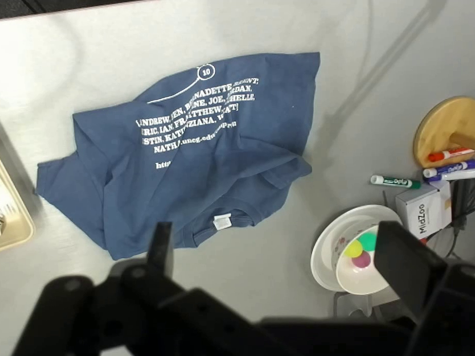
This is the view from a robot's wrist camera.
- To tow the small box seen at (425, 202) further from the centre of the photo, which side of it should the rope be tied to, left or right?
= right
- When grasped by the same hand, would the blue cloth seen at (185, 158) stick out less far from the fingers than the small box seen at (425, 202)?
= no
- Which would leave more of the scene visible when the robot holds it up to its camera, the blue cloth seen at (185, 158) or the small box seen at (425, 202)?
= the small box
